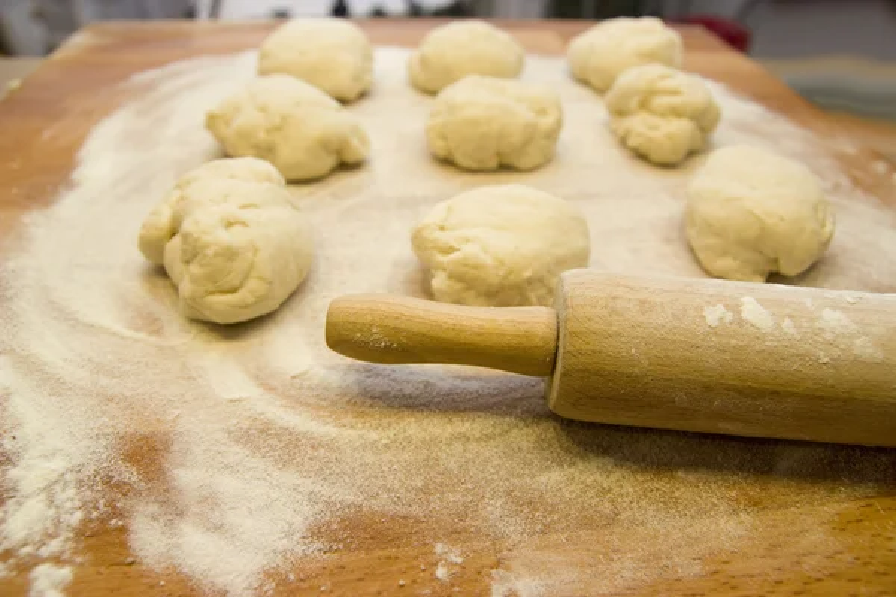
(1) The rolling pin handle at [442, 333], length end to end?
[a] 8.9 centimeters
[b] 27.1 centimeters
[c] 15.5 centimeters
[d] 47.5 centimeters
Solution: a
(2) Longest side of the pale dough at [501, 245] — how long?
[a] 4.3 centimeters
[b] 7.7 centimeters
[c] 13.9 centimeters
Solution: b
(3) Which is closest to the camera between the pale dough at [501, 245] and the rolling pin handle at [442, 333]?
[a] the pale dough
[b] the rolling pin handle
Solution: b
